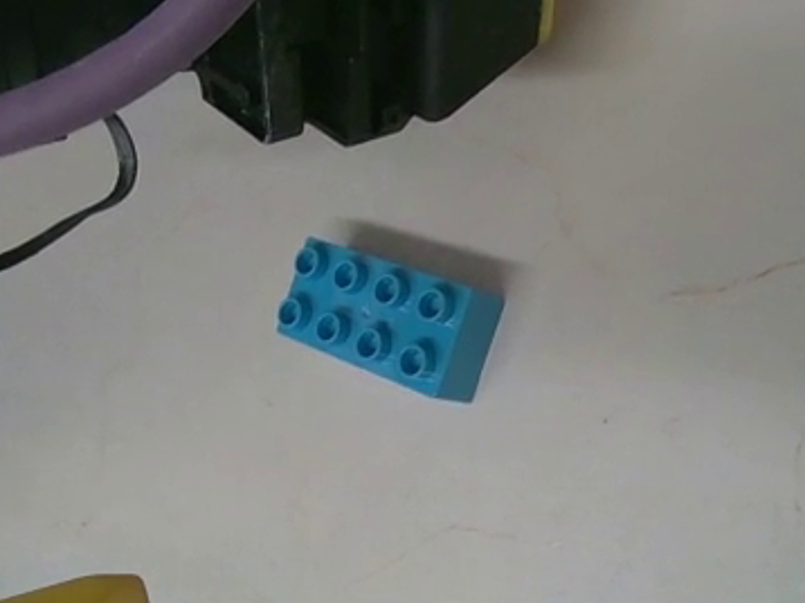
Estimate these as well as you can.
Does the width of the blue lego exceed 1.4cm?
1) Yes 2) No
1) Yes
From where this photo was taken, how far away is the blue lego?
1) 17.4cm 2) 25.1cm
2) 25.1cm
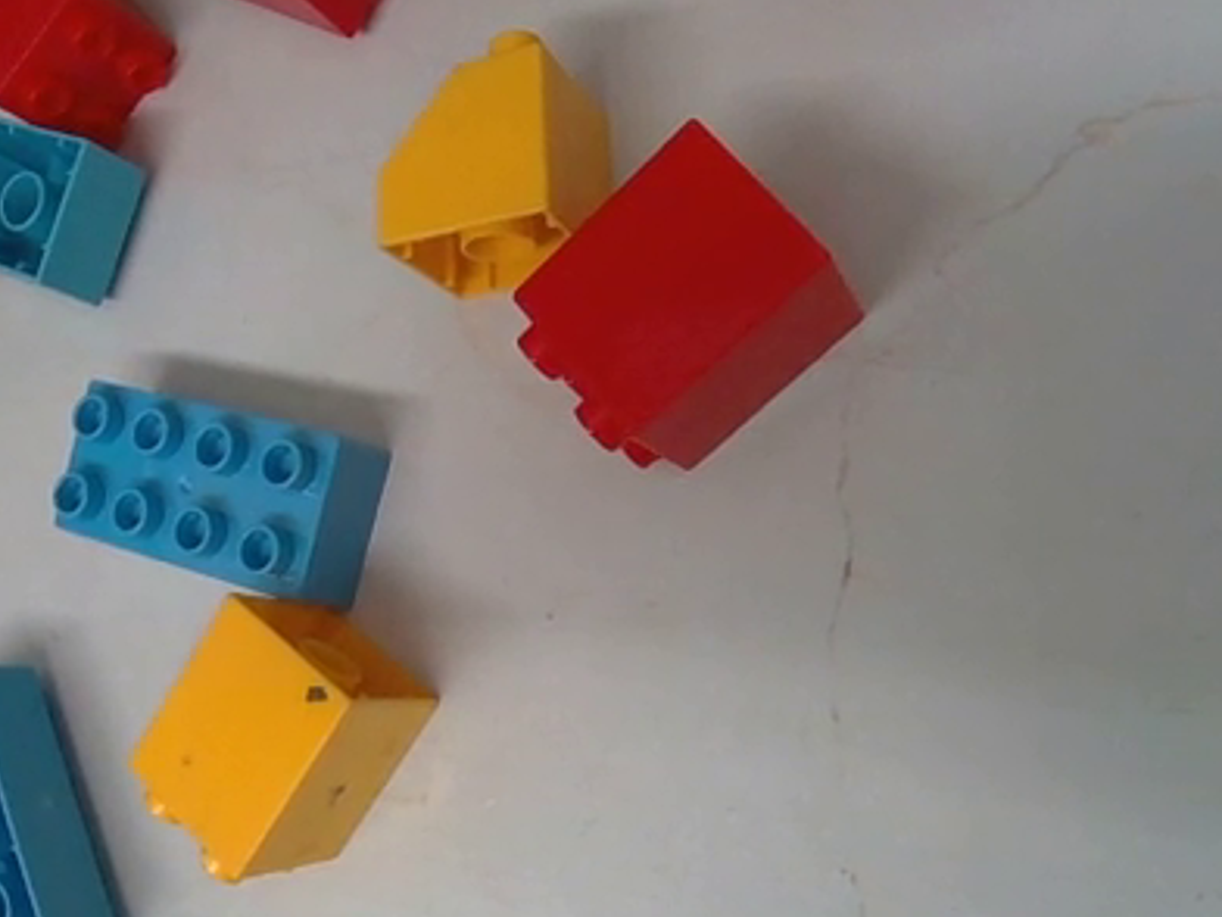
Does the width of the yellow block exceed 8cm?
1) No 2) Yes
1) No
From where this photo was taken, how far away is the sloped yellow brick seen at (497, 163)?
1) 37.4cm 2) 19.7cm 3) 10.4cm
2) 19.7cm
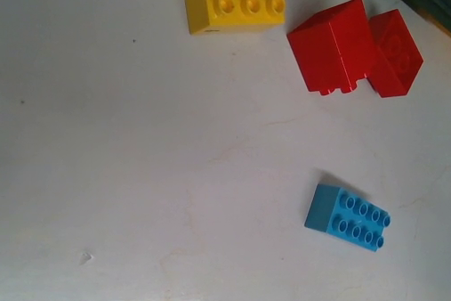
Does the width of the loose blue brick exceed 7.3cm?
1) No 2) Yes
1) No
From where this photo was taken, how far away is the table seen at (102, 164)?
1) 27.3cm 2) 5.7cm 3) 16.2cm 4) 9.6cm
3) 16.2cm
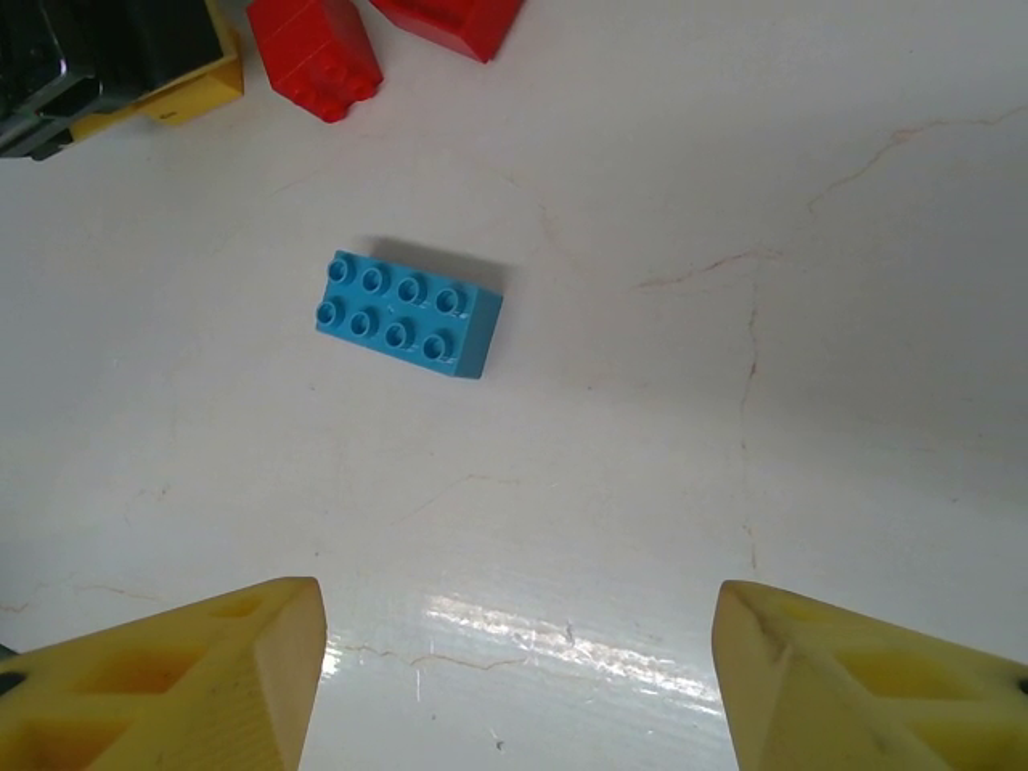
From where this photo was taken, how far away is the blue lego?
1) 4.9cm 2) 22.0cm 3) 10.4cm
2) 22.0cm
